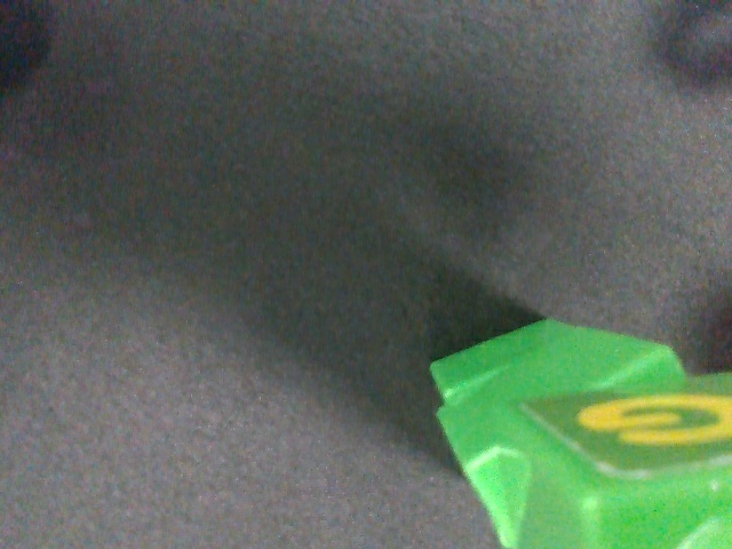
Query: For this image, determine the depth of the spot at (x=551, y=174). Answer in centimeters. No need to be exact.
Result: Around 16 cm
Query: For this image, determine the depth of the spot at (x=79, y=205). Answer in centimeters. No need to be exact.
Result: Around 17 cm
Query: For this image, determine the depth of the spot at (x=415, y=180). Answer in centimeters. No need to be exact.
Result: Around 17 cm
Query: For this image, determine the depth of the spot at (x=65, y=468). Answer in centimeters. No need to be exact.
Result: Around 17 cm
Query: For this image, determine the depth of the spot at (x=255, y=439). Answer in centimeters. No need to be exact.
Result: Around 17 cm
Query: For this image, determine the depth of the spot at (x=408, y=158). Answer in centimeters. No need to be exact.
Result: Around 17 cm
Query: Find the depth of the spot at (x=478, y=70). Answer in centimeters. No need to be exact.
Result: Around 17 cm
